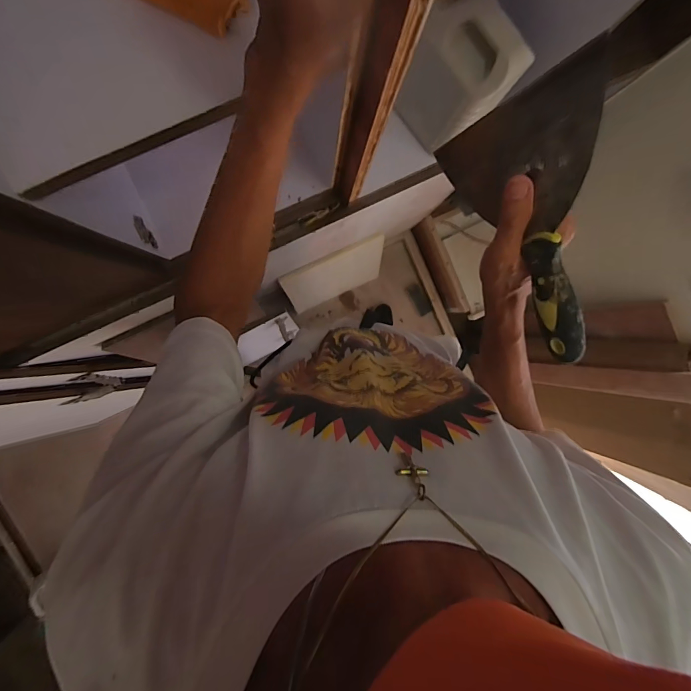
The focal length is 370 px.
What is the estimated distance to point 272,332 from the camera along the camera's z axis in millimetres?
1105

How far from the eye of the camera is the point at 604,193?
0.982 metres

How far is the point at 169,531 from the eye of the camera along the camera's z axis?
191 mm

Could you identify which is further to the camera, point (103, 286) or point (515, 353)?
point (103, 286)

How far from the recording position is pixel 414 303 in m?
1.436

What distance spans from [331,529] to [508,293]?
25.9cm

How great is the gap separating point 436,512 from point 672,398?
1100 millimetres

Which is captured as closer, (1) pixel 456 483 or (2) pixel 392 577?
(2) pixel 392 577

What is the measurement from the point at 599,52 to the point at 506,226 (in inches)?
4.33

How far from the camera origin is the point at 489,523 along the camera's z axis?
19.2 centimetres

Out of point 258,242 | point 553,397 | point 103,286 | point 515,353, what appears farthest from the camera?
point 553,397

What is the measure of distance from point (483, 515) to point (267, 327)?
958 mm

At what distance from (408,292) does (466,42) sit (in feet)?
3.127

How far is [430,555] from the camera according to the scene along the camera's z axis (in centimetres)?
17.7

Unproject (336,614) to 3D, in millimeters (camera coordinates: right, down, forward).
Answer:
(-4, 115, 160)

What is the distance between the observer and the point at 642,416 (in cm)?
106.2

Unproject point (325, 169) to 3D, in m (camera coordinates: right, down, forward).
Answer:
(-0.036, -0.318, 0.670)

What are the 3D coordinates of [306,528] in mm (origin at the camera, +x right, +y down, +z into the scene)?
(-19, 90, 182)

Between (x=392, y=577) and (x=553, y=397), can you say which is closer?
(x=392, y=577)

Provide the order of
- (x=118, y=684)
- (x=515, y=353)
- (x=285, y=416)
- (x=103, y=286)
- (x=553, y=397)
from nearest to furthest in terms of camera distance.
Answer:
1. (x=118, y=684)
2. (x=285, y=416)
3. (x=515, y=353)
4. (x=103, y=286)
5. (x=553, y=397)

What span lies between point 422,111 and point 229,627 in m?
0.697

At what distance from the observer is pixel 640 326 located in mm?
1030

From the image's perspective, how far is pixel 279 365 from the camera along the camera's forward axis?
0.482 metres
